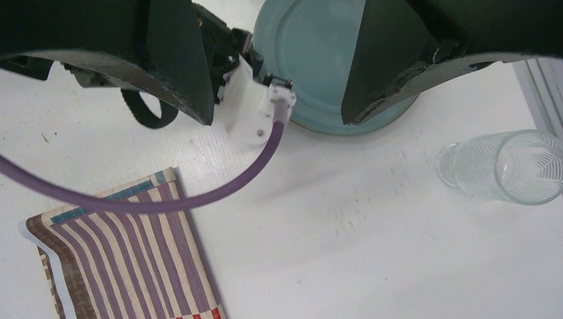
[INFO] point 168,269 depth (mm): 363
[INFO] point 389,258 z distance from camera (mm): 364
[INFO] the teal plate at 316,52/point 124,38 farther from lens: teal plate at 316,52
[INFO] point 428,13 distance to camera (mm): 69
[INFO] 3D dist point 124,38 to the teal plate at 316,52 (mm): 343
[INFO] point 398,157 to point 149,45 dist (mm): 354
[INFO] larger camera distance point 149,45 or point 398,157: point 398,157
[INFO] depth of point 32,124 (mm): 392
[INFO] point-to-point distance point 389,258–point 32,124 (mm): 506
